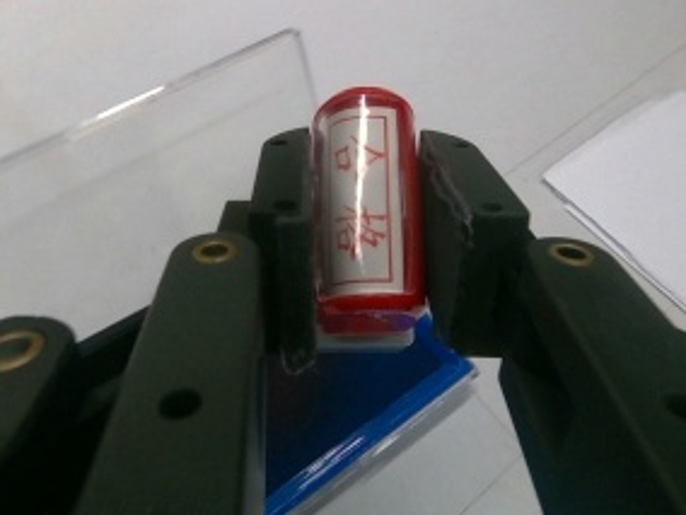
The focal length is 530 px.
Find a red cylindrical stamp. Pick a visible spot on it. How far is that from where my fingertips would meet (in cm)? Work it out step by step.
Where the fingertips would meet: pixel (351, 202), depth ≈ 10.8 cm
Red cylindrical stamp: pixel (368, 259), depth ≈ 10.1 cm
Ahead = object depth - fingertip depth = 10.1 - 10.8 = -0.7 cm
Right of the fingertips ≈ 0.3 cm
Down from the fingertips ≈ 1.1 cm
Straight-line distance = √(ahead² + right² + down²) = √((-0.7)² + 0.3² + 1.1²) = 1.3 cm
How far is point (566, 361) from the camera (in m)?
0.065
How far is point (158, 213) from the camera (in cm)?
25.0
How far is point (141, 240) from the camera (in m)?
0.242
